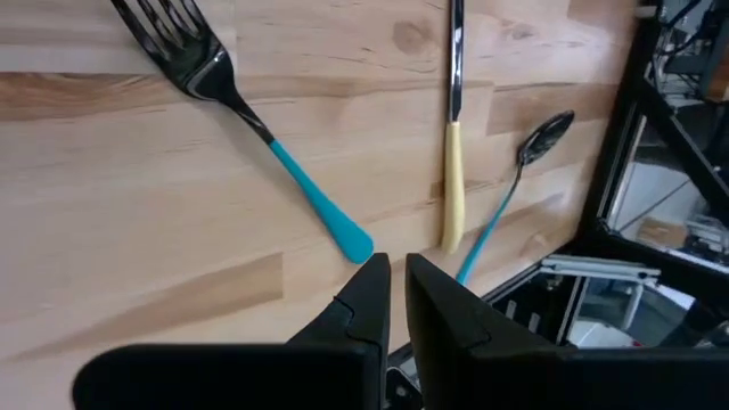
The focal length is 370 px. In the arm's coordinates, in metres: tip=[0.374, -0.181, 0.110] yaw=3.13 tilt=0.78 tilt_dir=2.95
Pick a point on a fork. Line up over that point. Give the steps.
Fork: at (183, 46)
Where the gripper would land: (234, 176)
Offset right in the picture ≈ -0.011 m
Offset up in the picture ≈ 0.059 m
Picture right, in the arm's axes = (cos(yaw), sin(yaw)) = (cos(3.13), sin(3.13)) = (-1.000, 0.012)
Picture up, in the arm's axes = (-sin(yaw), cos(yaw)) = (-0.012, -1.000)
Move = offset right × picture right + offset up × picture up = -0.011 × (-1.000, 0.012) + 0.059 × (-0.012, -1.000) = (0.010, -0.059) m
Target = tip + move = (0.374, -0.181) + (0.010, -0.059) = (0.384, -0.240) m
Distance to move = √(0.010² + (-0.059)²) = 0.060 m
Lined up already (within 0.02 m)? 0.060 ≥ 0.02, so no
